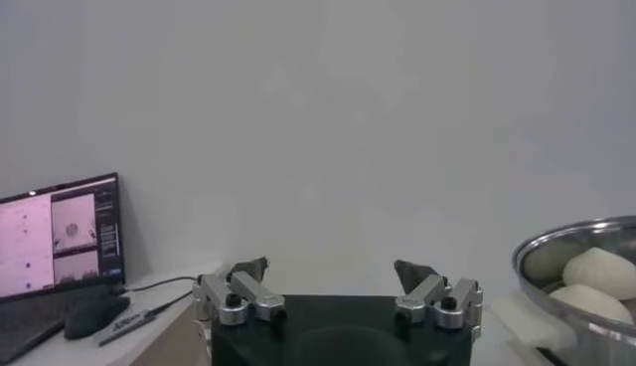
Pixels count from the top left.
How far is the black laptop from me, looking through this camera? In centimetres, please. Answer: 75.5 centimeters.
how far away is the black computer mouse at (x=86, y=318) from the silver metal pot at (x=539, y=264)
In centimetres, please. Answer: 68.0 centimeters.
